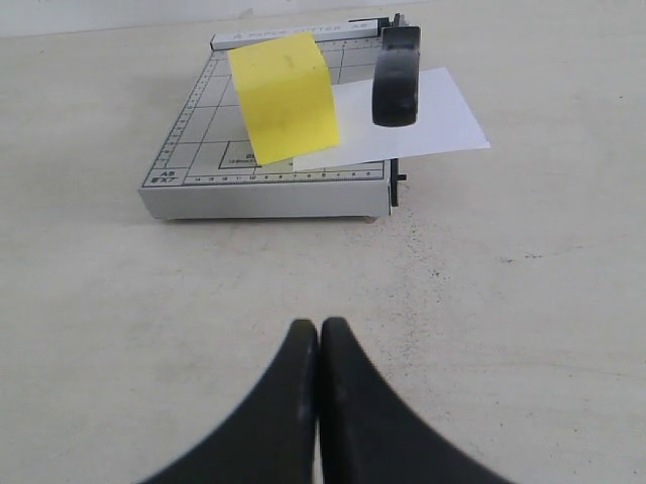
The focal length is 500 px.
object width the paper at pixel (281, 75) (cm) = 5.9
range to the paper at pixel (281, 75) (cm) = 31.4
